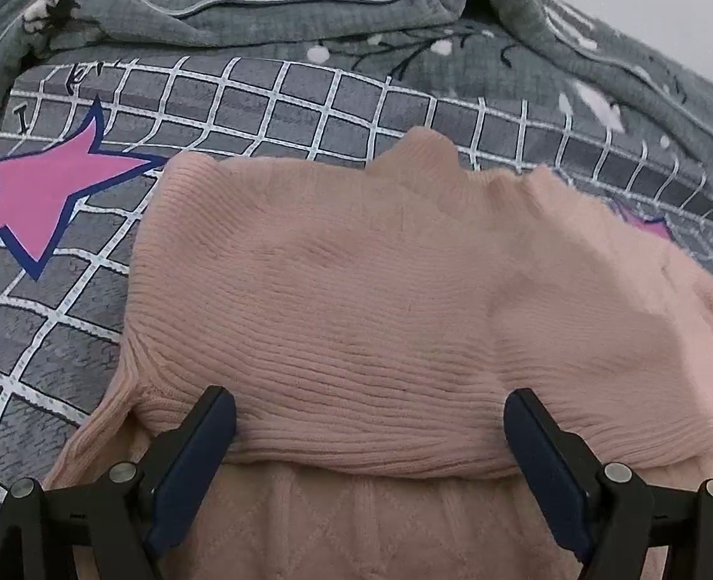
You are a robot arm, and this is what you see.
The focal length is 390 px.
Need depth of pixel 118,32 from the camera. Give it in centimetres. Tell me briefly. The depth of pixel 118,32 is 25.3cm.
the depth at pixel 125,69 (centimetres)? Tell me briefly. The depth of pixel 125,69 is 23.8cm.
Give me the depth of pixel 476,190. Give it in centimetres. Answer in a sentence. The distance between the camera and pixel 476,190 comes out to 23.9cm.
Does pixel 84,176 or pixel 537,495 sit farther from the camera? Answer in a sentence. Of pixel 84,176 and pixel 537,495, the camera is farther from pixel 84,176.
